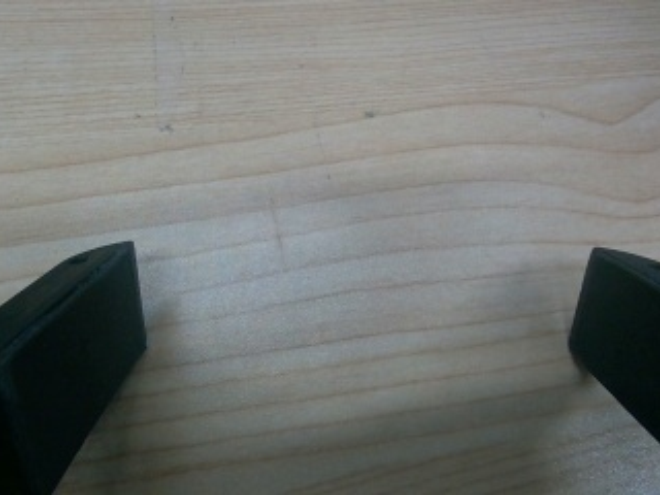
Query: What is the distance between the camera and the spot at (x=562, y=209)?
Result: 114 mm
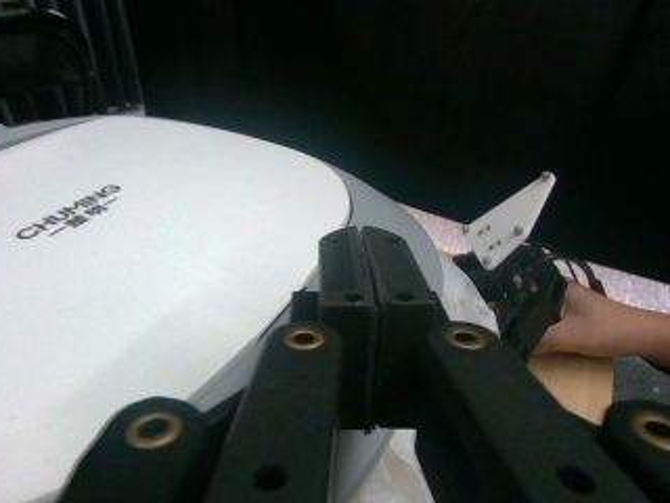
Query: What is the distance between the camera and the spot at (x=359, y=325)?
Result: 81 mm
